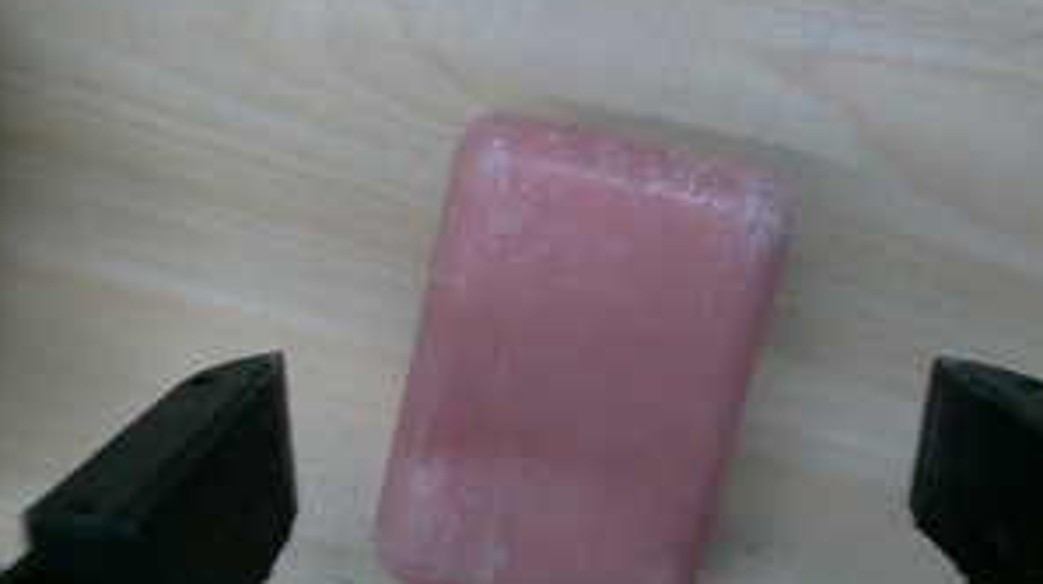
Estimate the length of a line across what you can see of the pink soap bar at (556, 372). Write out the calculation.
Physical size ≈ 5.0 cm
Opposite edges: (418, 339), (738, 416)
Apparent size = √((738 − 418)² + (416 − 339)²) = 329 px
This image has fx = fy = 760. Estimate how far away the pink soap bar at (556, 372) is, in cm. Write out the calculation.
Distance = focal length × physical size ÷ apparent size = 760 × 5.0 ÷ 329 = 11.6 cm
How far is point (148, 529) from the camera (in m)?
0.064
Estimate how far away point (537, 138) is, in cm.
11.3
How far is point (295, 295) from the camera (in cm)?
14.9
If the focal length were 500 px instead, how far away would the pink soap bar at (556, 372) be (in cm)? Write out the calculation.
Distance = focal length × physical size ÷ apparent size = 500 × 5.0 ÷ 329 = 7.6 cm
